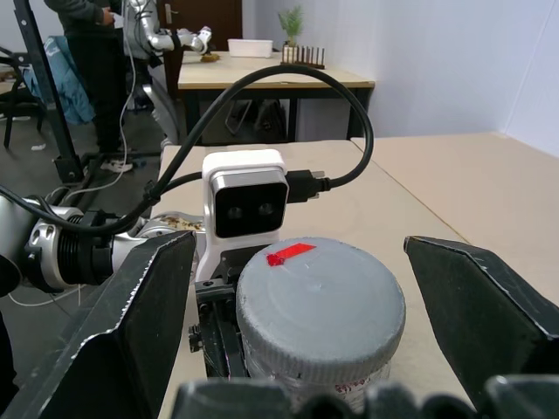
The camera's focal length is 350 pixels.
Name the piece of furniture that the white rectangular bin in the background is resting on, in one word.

Table

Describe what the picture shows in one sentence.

A jar with a grey lid and a red mark sits between dark gripper fingers in front of another robot arm carrying a small white camera, with tables and a person in the background.

distance from camera to the grey lid at pixel (320, 302), in centimeters? Return JSON.

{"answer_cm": 9.1}

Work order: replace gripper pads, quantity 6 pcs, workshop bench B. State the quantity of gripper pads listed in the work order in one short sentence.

The work order lists 6 pcs of gripper pads.

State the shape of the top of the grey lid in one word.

Round

